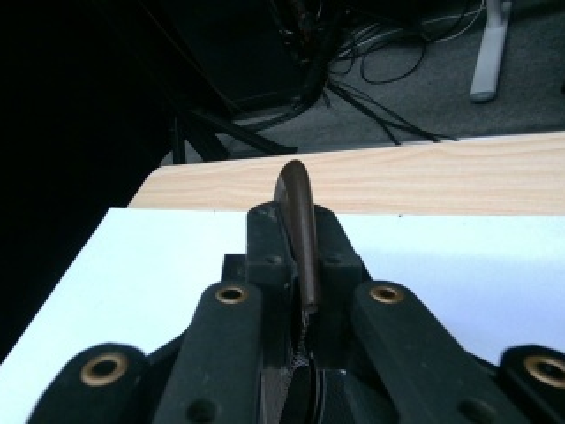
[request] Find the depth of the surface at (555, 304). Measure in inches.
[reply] 8.9 in
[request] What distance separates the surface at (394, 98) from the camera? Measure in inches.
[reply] 56.5 in
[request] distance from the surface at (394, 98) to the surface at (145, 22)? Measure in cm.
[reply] 91.0 cm
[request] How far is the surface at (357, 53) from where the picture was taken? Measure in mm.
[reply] 1732 mm
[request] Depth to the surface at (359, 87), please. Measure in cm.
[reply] 157.2 cm
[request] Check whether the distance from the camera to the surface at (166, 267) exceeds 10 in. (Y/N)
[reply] Y
